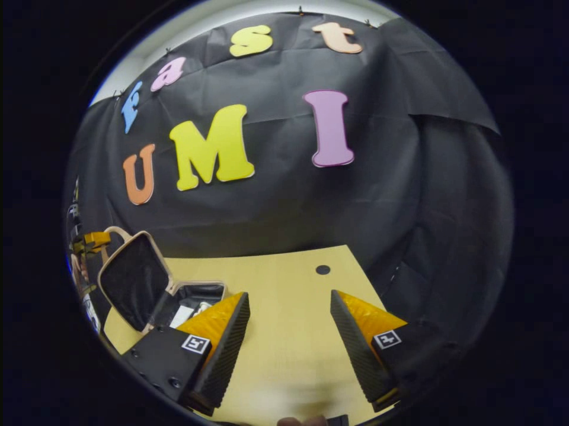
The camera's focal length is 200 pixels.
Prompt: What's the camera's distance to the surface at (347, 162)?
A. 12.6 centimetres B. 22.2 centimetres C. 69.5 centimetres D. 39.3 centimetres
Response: C.

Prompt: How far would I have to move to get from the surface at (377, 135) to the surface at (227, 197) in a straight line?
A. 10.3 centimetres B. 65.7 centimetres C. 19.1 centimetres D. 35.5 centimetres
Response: B.

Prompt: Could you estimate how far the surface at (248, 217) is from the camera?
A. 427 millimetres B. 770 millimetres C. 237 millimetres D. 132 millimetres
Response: B.

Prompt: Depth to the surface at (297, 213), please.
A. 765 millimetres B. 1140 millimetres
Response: A.

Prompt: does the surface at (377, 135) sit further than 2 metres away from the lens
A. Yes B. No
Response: B.

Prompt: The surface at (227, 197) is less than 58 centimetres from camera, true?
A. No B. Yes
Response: A.

